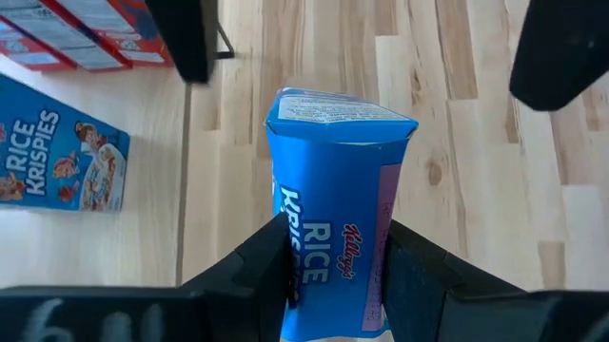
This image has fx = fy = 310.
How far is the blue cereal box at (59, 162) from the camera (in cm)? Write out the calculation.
Real size ≈ 7.2 cm
Opposite edges: (56, 208), (65, 104)
Size in the image = √((65 − 56)² + (208 − 104)²) = 104 px
Depth = focal length × real size ÷ size in the image = 310 × 7.2 ÷ 104 = 21.5 cm
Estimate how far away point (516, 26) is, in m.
0.428
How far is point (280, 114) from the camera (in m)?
0.087
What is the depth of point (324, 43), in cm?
44.6
